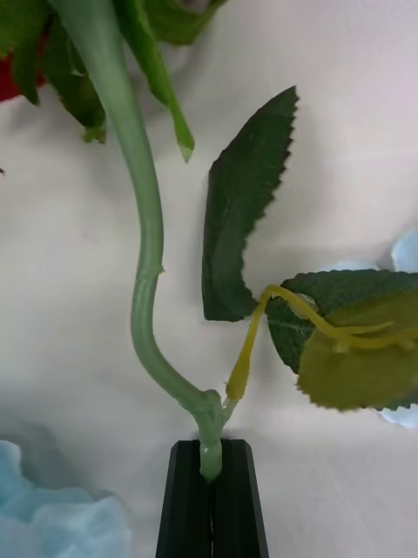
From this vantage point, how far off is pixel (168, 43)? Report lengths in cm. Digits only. 8.1
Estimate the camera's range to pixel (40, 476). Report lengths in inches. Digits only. 4.4
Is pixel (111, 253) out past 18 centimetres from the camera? No.
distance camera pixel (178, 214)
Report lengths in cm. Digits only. 8.8
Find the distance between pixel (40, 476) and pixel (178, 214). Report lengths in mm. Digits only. 98
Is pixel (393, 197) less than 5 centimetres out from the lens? No.
